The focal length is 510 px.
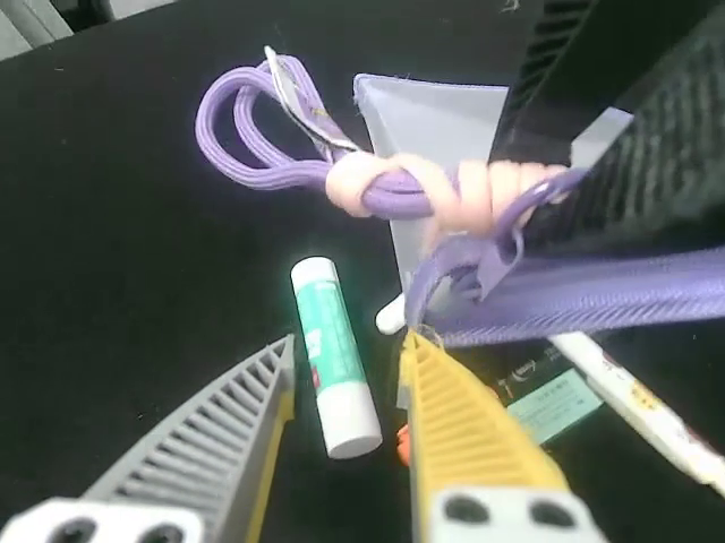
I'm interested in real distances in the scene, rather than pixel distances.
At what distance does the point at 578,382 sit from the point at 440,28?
0.294m

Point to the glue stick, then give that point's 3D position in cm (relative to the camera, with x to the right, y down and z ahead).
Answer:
[331,358], at (-0.7, 3.6, 19.9)

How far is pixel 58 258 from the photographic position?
26.0 centimetres

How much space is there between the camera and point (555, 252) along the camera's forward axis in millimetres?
96

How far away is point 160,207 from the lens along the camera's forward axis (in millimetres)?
280

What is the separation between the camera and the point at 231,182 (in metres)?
0.290

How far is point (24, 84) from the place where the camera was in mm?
360

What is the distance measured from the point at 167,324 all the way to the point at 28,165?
0.155 metres

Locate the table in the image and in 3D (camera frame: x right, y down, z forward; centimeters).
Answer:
(114, 227), at (-12.4, -1.9, 27.2)

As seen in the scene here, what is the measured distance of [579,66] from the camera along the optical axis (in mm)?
97

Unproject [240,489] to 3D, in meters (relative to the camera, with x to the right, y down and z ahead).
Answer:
(-0.018, 0.037, 0.086)

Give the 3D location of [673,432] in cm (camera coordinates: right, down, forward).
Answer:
(10.8, 5.6, 17.3)

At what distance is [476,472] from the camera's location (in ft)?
0.271

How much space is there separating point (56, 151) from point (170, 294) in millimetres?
143

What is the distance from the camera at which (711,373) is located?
0.678ft

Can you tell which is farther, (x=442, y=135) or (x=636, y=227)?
(x=442, y=135)

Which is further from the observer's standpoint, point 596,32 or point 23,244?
point 23,244

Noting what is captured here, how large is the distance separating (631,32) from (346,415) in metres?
0.144
